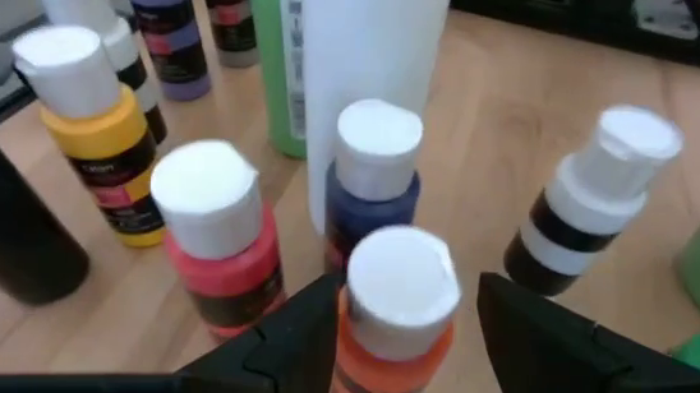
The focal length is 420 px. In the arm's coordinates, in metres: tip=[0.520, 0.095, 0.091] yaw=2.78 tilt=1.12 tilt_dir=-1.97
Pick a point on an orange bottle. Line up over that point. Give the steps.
Orange bottle: at (395, 322)
Where the gripper would land: (407, 291)
Error right in the image ≈ -0.006 m
Error up in the image ≈ -0.016 m
Image right, in the arm's axes = (cos(yaw), sin(yaw)) = (cos(2.78), sin(2.78)) = (-0.935, 0.354)
Image up, in the arm's axes = (-sin(yaw), cos(yaw)) = (-0.354, -0.935)
Move = error right * image right + error up * image up = -0.006 * (-0.935, 0.354) + (-0.016) * (-0.354, -0.935) = (0.011, 0.013) m
New position = tip + move = (0.520, 0.095) + (0.011, 0.013) = (0.531, 0.108) m
Distance to move = sqrt(0.011^2 + 0.013^2) = 0.017 m
Lined up to begin with (within 0.02 m)? 0.017 < 0.02, so yes
